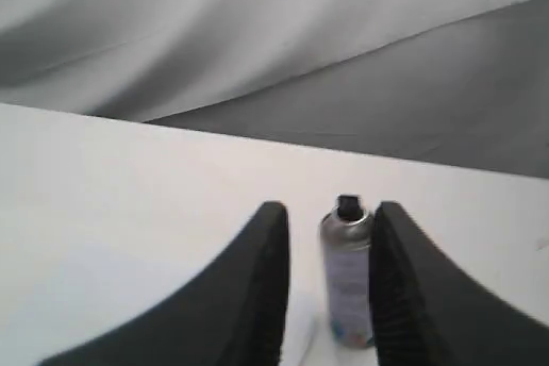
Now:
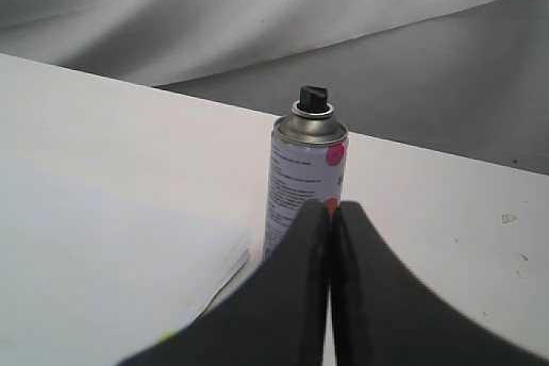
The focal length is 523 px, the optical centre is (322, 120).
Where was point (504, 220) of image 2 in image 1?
[539, 246]
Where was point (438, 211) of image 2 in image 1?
[474, 247]
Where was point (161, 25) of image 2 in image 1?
[190, 55]
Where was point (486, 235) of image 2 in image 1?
[520, 270]
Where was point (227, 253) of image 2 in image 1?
[293, 326]
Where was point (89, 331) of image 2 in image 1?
out of view
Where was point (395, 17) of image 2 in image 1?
[412, 26]
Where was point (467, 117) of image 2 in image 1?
[494, 110]
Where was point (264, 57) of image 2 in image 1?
[291, 75]
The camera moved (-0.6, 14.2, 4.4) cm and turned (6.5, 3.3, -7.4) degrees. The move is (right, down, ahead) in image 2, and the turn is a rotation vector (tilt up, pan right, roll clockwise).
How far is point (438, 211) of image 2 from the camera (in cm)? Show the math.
Match in image 1: (474, 247)
Lens distortion: small
With the camera's turn undone = (474, 247) rotated by (-6.5, -3.3, 7.4) degrees = (425, 327)
Parallax in y = 327 − 211 = 116 px
Pixels from centre = 327 − 120 = 207 px
Depth = (focal length × move down − pixels from centre × move ahead) / parallax = (523 × 14.2 − 207 × 4.4) / 116 = (7426.6 − 910.8) / 116 = 6515.8 / 116 = 56.2 cm
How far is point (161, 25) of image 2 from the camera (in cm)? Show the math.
Match in image 1: (190, 55)
Lens distortion: small
With the camera's turn undone = (190, 55) rotated by (-6.5, -3.3, 7.4) degrees = (165, 95)
Parallax in y = 95 − 25 = 70 px
Pixels from centre = 95 − 120 = -25 px
Depth = (focal length × move down − pixels from centre × move ahead) / parallax = (523 × 14.2 − (-25) × 4.4) / 70 = (7426.6 − (-110)) / 70 = 7536.6 / 70 = 107.7 cm
